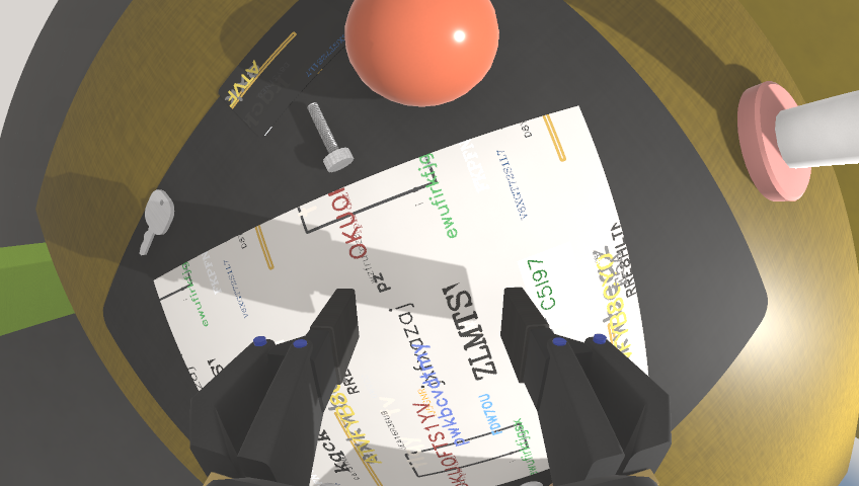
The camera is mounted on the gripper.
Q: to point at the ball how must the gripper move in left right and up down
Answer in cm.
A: 0.3cm left and 11.0cm up
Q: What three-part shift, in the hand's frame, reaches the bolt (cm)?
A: 4.5cm left, 7.4cm up and 1.6cm forward
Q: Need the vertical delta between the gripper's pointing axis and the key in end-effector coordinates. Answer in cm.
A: 4.5cm up
